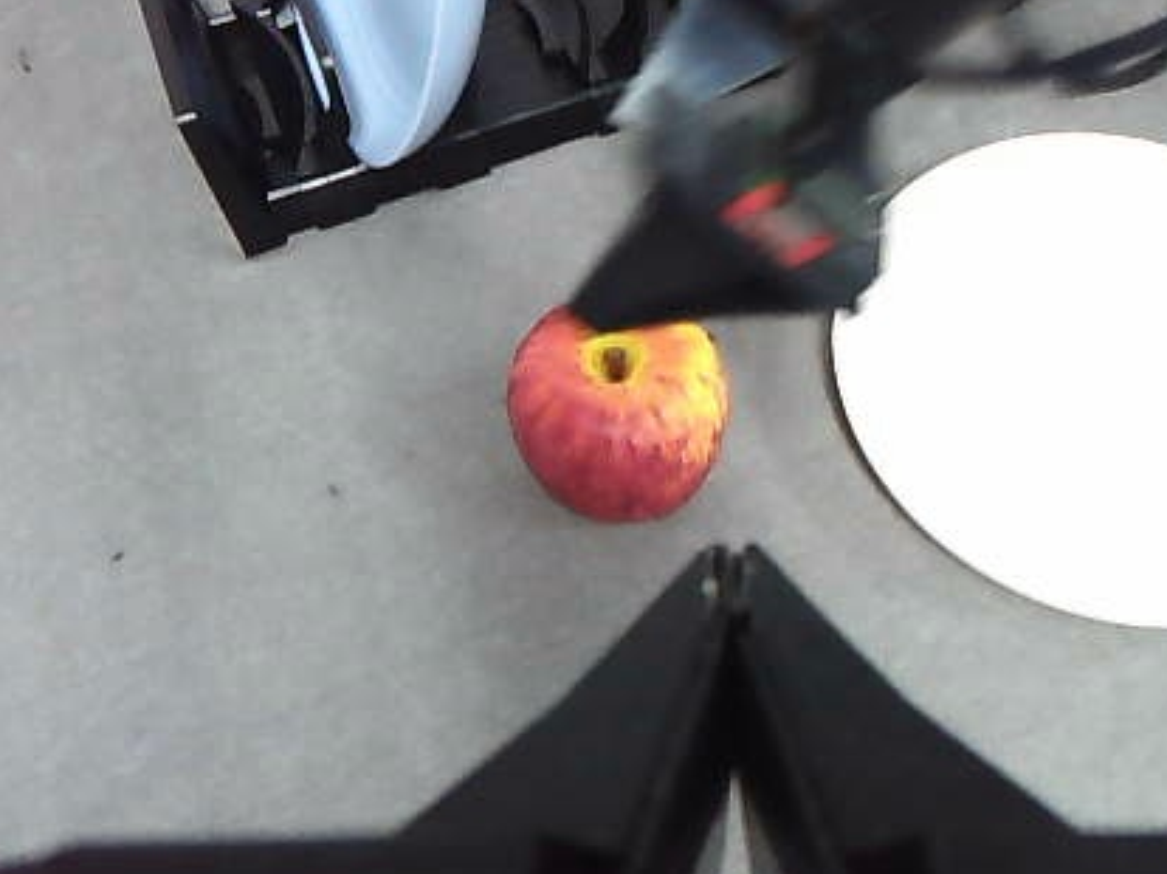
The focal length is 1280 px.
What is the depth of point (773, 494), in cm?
45.6
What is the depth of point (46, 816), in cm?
39.7
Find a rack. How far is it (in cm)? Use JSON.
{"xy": [235, 131], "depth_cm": 48.8}
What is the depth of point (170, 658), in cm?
42.2
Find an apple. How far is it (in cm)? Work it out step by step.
Pixel: (618, 415)
Endpoints: (507, 406), (725, 431)
Apparent size = √((725 - 507)² + (431 - 406)²) = 219 px
Real size ≈ 7.1 cm
Depth = focal length · real size / apparent size = 1280 · 7.1 / 219 = 41.5 cm
